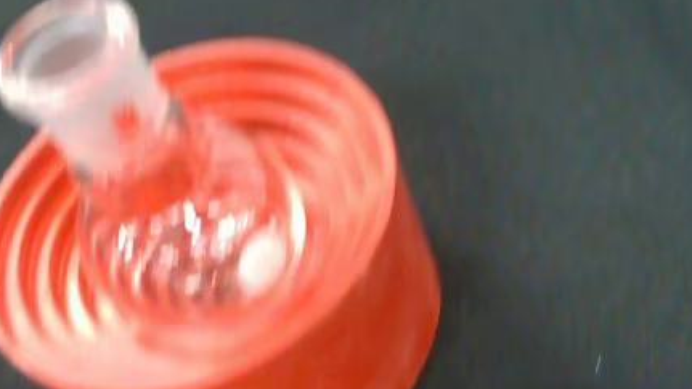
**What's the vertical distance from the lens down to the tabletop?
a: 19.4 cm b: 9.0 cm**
a

